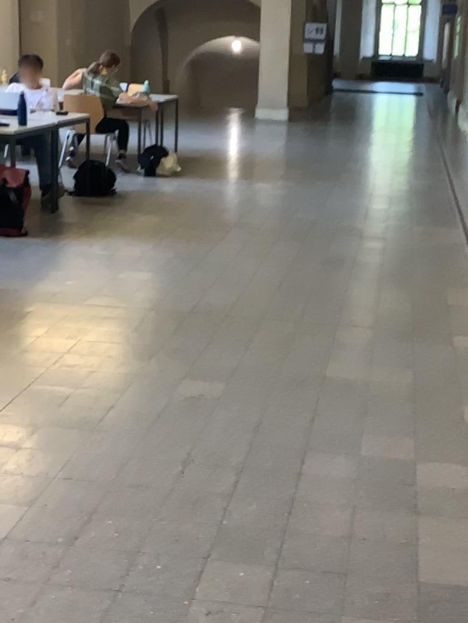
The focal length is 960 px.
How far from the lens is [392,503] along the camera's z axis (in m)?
3.20

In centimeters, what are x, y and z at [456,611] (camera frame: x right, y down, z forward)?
(59, 80, 261)

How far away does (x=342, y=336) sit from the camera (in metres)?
4.79

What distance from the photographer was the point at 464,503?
3205 millimetres

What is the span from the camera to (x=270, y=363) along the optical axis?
14.5ft

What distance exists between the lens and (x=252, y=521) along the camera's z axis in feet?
10.0

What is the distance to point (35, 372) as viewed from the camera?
4.24 m

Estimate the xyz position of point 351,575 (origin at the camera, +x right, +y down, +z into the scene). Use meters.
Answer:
(0.33, 0.74, 2.78)

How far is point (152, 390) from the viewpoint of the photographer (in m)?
4.07

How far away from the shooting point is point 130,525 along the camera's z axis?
3.02 metres

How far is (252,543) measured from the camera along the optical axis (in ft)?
9.62
